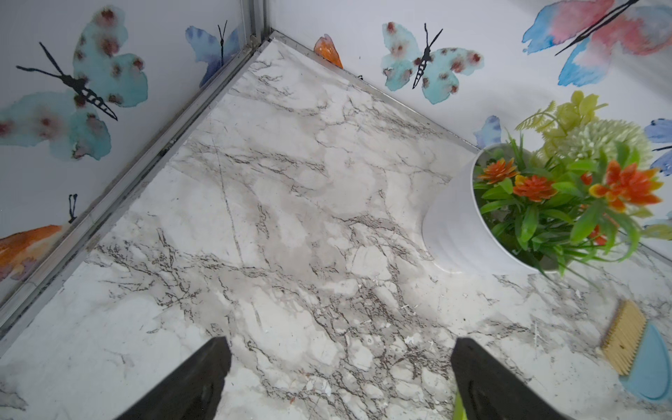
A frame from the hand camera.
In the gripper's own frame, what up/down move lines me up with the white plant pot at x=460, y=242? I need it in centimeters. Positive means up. -4.7
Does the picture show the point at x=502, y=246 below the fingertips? no
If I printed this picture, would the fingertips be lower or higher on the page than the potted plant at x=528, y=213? lower
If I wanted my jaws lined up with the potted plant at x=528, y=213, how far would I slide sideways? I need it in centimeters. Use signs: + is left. -15.3
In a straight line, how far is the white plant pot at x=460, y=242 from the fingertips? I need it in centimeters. 19.6
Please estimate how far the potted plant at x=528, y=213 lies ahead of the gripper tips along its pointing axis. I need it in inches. 4.2
